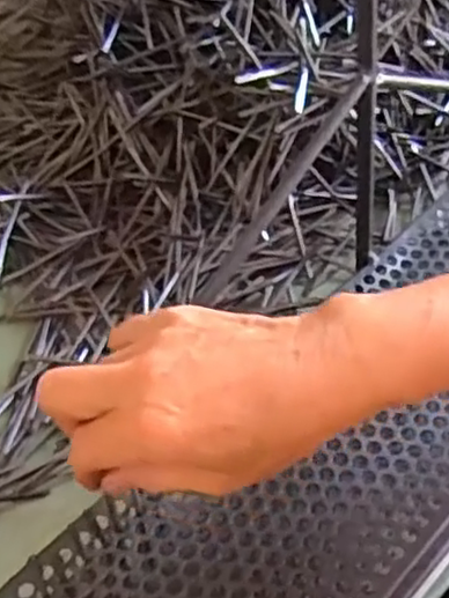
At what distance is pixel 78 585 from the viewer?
14.53 inches

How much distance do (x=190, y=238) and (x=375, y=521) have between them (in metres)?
0.300

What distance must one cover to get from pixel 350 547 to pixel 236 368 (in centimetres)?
13.1

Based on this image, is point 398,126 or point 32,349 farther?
point 398,126

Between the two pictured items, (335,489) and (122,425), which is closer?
(122,425)

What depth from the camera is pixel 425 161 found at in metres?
0.686

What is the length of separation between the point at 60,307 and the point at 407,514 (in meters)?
0.329

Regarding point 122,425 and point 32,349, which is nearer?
point 122,425

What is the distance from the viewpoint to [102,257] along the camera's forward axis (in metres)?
0.635

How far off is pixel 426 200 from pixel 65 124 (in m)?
0.328

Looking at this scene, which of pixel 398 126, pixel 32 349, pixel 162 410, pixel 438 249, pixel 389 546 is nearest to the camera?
pixel 162 410

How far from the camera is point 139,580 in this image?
370 millimetres

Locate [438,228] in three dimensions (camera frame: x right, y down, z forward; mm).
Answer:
(145, -47, 522)

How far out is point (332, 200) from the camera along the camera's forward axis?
657 mm

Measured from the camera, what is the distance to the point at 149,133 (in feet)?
2.198

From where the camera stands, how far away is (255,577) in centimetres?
36.4

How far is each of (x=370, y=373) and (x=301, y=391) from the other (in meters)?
0.028

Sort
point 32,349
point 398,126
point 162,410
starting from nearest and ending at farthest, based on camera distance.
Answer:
point 162,410
point 32,349
point 398,126

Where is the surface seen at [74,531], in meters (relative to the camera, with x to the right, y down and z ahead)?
(-0.074, 0.116, 0.384)

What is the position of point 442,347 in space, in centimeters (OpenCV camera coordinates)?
(8.6, 2.0, 30.2)

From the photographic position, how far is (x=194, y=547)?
379 millimetres

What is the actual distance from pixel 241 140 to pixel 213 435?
37.4 centimetres

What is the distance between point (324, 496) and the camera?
0.387 meters
